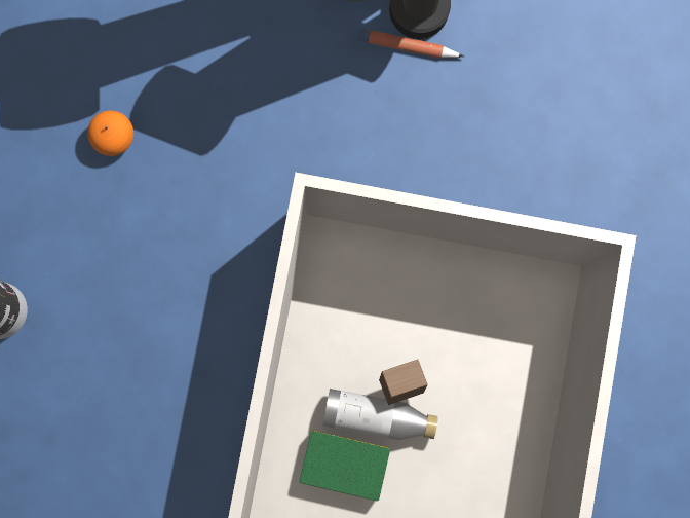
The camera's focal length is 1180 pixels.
> Tell me the distance between the camera and the sponge near (344, 465). Answer in m. Roughly is fine.
1.5
> How far from the spot at (122, 301) is the block near (403, 381)? Answer in m. Roughly is fine.
0.4
> Which one is less deep in the scene, the spot at (122, 301) or the spot at (255, 389)?
spot at (255, 389)
> the depth at the block near (403, 381)? Answer in m. Roughly is fine.
1.5
> how far between the sponge near (344, 465) and the spot at (419, 313)
Answer in m. Roughly is fine.
0.2
> If I'm looking through this camera, how far away is the spot at (9, 259)? Answer in m. Roughly is fine.
1.6
> The spot at (419, 313) — depth? Answer in m. Roughly is fine.
1.6
